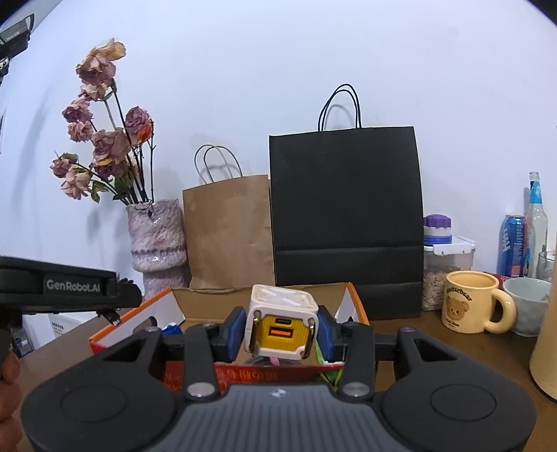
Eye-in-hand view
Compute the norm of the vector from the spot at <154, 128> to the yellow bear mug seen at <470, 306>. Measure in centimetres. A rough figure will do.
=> around 78 centimetres
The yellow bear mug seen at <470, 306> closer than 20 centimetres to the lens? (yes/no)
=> no
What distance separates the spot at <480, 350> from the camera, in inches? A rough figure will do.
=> around 10 inches
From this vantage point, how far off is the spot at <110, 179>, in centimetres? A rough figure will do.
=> around 55 centimetres
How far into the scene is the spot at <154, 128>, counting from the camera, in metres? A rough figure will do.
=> around 0.61 metres
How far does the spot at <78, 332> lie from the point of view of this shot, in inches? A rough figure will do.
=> around 16 inches
